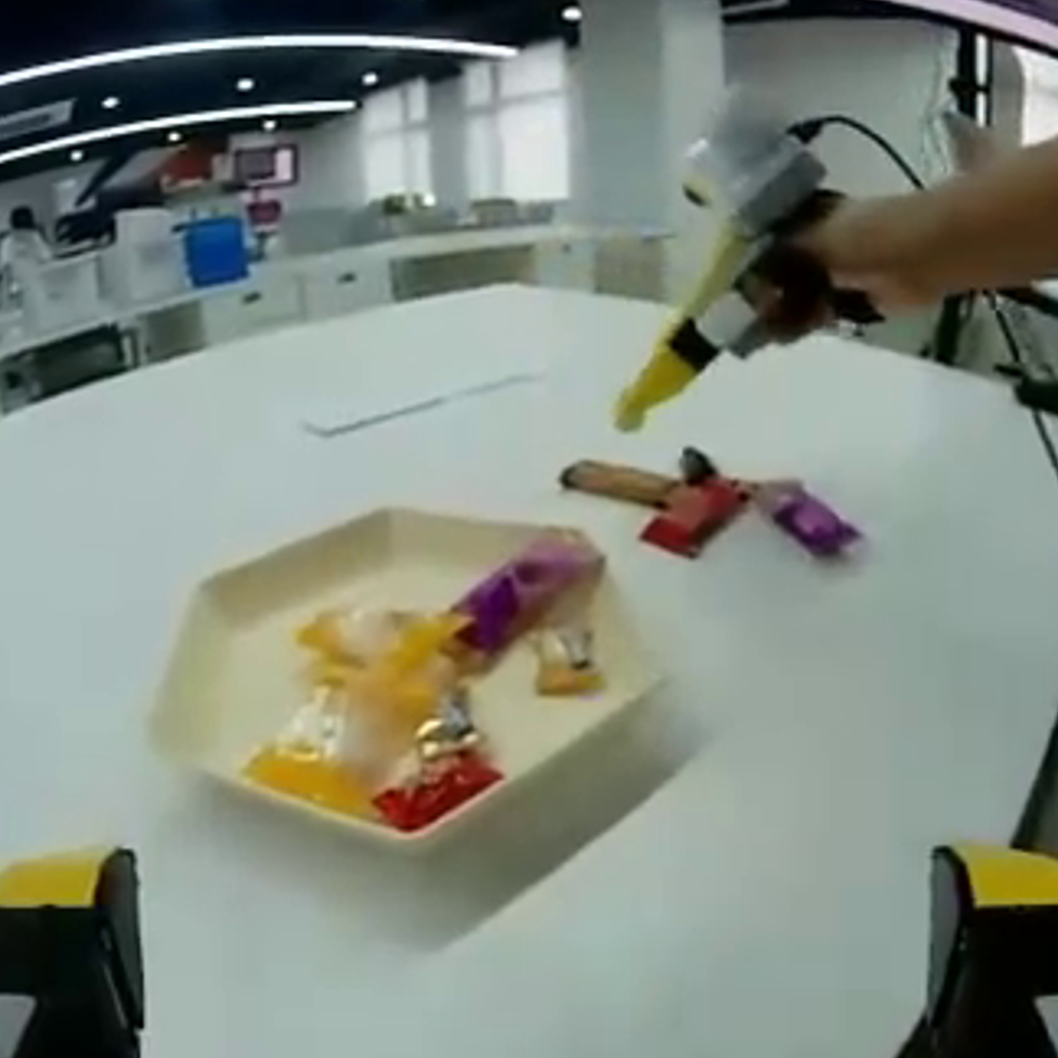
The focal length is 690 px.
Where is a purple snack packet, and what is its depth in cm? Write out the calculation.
Location: (520, 589)
Edges: (459, 642), (576, 543)
Size in the image = sqrt((576 - 459)^2 + (642 - 543)^2) = 153 px
Real size: about 7.4 cm
Distance from the camera = focal length * real size / size in the image = 690 * 7.4 / 153 = 33.4 cm
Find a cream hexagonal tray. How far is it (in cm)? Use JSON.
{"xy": [236, 687], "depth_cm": 29.0}
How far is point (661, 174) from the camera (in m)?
3.811
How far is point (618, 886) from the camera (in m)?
0.208
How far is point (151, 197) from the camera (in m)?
5.122
